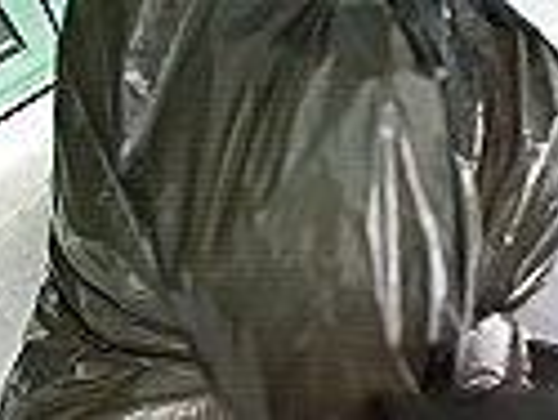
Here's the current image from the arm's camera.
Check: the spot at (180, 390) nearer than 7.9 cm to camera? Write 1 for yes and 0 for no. 0
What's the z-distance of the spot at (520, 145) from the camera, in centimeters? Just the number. 13.6
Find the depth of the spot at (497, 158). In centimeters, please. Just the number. 13.7
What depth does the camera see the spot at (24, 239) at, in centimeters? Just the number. 65.0
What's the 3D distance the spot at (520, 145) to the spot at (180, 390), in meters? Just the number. 0.137
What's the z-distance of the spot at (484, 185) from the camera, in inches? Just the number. 5.3
